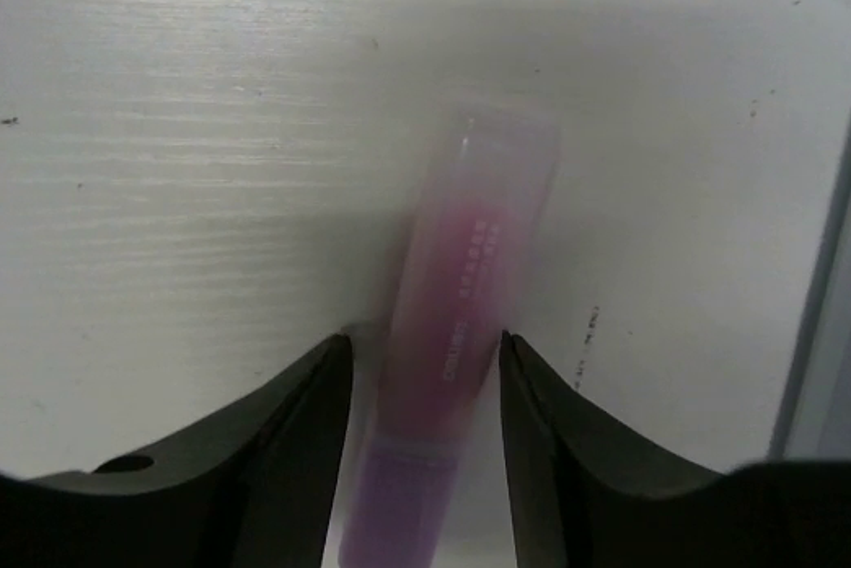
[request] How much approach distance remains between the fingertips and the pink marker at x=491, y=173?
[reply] Approximately 19mm.
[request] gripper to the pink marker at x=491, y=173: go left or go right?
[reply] Right.
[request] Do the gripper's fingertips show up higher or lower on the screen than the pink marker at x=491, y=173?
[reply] Lower.
